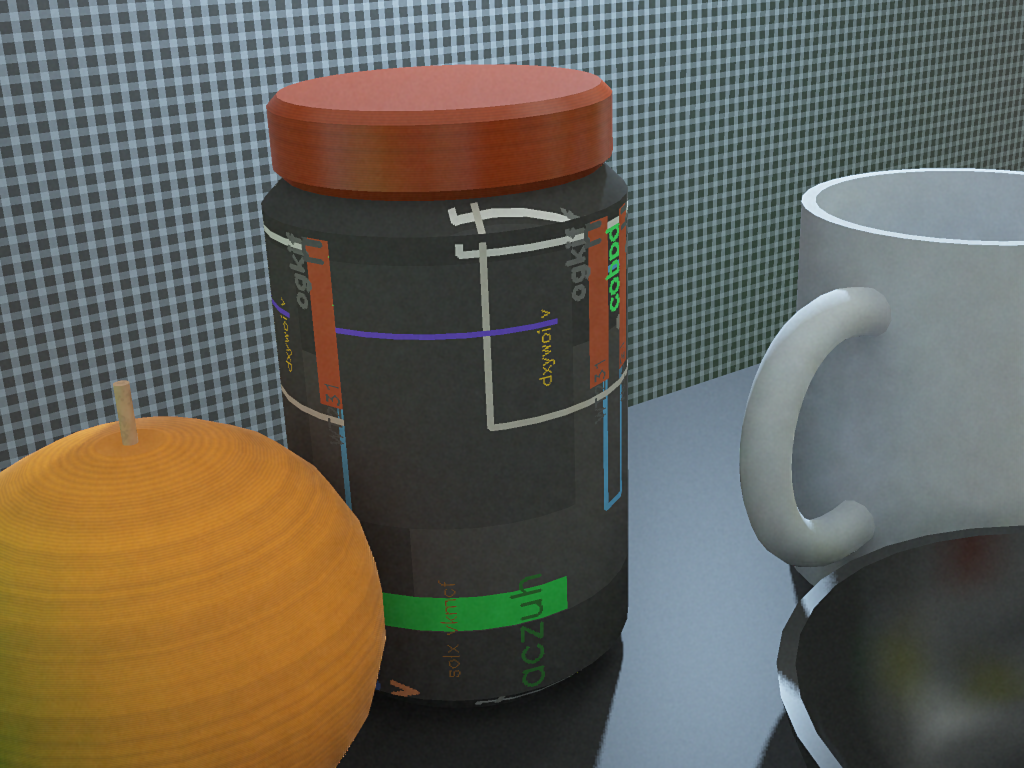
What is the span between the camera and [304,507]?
7.87 inches

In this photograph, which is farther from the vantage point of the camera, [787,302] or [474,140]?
[787,302]

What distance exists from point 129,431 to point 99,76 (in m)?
0.412

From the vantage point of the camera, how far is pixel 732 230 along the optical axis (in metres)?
0.837

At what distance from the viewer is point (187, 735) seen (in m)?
0.179

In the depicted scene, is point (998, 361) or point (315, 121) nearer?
point (315, 121)

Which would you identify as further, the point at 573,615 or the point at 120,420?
the point at 573,615

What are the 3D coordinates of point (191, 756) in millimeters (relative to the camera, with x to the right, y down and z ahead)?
(-46, 54, 180)

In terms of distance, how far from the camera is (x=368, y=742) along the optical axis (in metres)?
0.240

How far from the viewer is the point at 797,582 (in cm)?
28.9

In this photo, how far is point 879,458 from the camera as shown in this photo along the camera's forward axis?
262 millimetres

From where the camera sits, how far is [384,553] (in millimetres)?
232

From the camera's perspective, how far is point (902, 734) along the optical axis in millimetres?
223

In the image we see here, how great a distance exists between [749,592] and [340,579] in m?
0.121

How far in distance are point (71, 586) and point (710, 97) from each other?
675mm

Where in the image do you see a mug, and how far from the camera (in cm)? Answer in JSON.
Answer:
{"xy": [904, 375], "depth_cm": 25.3}

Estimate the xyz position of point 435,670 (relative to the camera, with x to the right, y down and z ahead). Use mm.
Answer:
(-15, 55, 239)

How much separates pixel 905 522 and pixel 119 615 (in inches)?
6.41
